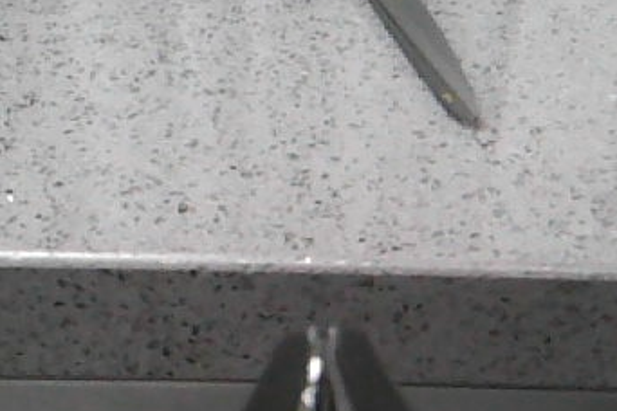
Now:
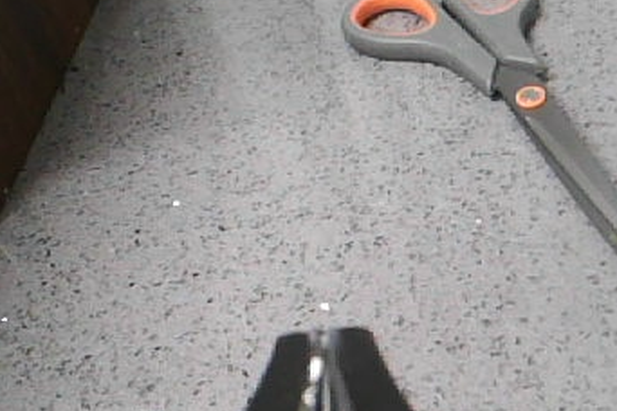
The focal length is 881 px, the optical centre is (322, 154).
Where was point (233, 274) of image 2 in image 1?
[2, 79]
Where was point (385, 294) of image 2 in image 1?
[181, 119]
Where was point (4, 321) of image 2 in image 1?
out of view
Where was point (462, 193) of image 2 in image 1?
[292, 47]
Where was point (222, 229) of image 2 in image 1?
[2, 39]
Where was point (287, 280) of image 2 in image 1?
[67, 92]
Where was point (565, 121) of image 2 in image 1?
[416, 3]
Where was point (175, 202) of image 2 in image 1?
out of view
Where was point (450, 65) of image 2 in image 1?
out of view
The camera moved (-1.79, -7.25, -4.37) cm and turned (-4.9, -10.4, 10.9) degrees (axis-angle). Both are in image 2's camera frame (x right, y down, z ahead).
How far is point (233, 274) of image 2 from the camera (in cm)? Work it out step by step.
In image 1: (2, 79)
Lens distortion: small
Corrected for the turn = (2, 79) rotated by (4.9, 10.4, -10.9) degrees = (156, 53)
Disparity in y = 53 − 274 = -221 px
Pixels from centre = 53 − 154 = -101 px
Depth = (focal length × move down − pixels from centre × move ahead) / disparity = (881 × (-7.25) − (-101) × (-4.37)) / (-221) = (-6387.25 − 441.37) / (-221) = -6828.62 / (-221) = 30.9 cm
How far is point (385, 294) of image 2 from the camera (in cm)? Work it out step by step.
In image 1: (181, 119)
Lens distortion: small
Corrected for the turn = (181, 119) rotated by (4.9, 10.4, -10.9) degrees = (330, 56)
Disparity in y = 56 − 294 = -238 px
Pixels from centre = 56 − 154 = -98 px
Depth = (focal length × move down − pixels from centre × move ahead) / disparity = (881 × (-7.25) − (-98) × (-4.37)) / (-238) = (-6387.25 − 428.26) / (-238) = -6815.51 / (-238) = 28.6 cm
